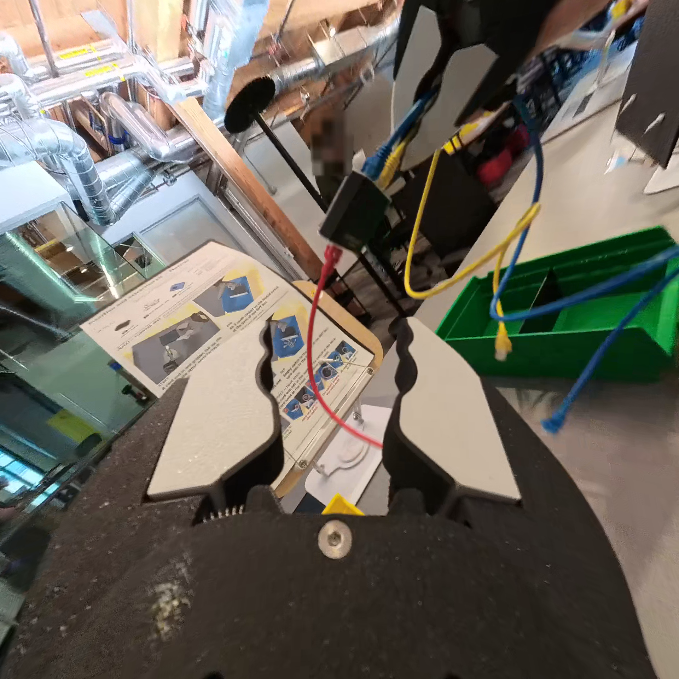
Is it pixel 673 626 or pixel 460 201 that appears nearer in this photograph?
pixel 673 626

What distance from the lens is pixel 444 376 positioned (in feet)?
0.303

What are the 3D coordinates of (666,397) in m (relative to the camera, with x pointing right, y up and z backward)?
(0.377, -0.067, -0.329)

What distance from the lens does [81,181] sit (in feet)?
7.621

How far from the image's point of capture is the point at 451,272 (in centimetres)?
142.4

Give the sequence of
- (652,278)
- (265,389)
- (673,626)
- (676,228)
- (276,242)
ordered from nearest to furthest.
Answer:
(265,389), (673,626), (652,278), (676,228), (276,242)

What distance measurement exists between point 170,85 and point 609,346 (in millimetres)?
3304

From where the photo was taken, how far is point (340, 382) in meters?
0.499

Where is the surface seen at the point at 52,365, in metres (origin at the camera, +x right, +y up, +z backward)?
(-4.994, -0.458, -4.957)

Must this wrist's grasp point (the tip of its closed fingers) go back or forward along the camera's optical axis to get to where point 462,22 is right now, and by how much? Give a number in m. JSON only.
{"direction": "forward", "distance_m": 0.039}

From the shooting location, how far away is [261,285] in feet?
1.722

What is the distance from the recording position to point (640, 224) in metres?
0.610

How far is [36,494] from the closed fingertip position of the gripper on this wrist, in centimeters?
500.2

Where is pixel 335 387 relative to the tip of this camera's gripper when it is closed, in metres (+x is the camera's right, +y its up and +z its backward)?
(-0.006, -0.092, -0.350)

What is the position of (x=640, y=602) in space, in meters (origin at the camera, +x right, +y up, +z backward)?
(0.248, -0.216, -0.234)

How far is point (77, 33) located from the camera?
2.243m

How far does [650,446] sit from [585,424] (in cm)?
6.0

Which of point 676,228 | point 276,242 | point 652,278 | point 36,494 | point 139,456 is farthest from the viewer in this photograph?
point 276,242

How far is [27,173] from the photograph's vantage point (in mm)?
2000

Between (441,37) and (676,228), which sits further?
(676,228)

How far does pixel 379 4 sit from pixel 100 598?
6.897 m

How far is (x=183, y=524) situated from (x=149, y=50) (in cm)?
360.7

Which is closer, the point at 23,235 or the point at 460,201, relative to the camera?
the point at 460,201

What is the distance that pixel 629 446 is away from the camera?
31.5cm

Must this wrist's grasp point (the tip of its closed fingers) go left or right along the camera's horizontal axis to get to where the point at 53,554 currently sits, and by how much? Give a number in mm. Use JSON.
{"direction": "left", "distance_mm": 49}

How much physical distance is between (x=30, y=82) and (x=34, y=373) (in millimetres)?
4867

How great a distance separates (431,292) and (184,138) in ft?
11.560
